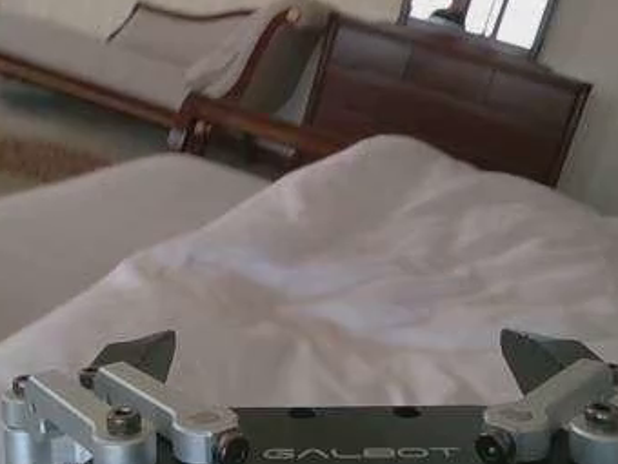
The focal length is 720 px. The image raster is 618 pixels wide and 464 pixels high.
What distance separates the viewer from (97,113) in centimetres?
355.8

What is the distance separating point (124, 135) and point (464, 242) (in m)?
2.611

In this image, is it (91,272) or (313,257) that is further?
(91,272)

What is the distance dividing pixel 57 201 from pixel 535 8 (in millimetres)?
2689

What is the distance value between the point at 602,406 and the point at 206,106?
170.2cm

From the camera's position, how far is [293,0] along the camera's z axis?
2861 millimetres

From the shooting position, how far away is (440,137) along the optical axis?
10.038 ft

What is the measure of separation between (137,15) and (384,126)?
1.463m

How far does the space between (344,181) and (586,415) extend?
37.12 inches

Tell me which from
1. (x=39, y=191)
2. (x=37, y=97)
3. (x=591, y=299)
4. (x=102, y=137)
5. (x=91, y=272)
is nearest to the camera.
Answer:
(x=591, y=299)

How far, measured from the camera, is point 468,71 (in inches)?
116.90

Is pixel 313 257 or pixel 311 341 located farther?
pixel 313 257

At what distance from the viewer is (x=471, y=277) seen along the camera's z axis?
87.8 centimetres

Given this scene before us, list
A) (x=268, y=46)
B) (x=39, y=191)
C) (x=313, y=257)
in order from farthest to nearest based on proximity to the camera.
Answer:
(x=268, y=46) → (x=39, y=191) → (x=313, y=257)

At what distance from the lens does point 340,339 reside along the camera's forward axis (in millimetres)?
652

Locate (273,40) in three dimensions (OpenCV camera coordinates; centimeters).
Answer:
(-14.5, -78.7, 290.8)

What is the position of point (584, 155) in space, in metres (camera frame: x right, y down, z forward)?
(1.286, -0.360, 3.342)

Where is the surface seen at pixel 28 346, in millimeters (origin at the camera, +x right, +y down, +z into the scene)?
(-163, 66, 421)

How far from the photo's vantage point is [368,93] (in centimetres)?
309.4

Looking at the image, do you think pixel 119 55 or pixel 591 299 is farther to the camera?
pixel 119 55

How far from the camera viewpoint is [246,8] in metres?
3.530

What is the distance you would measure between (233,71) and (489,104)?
108.0cm

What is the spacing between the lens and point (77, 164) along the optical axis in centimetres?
277.1
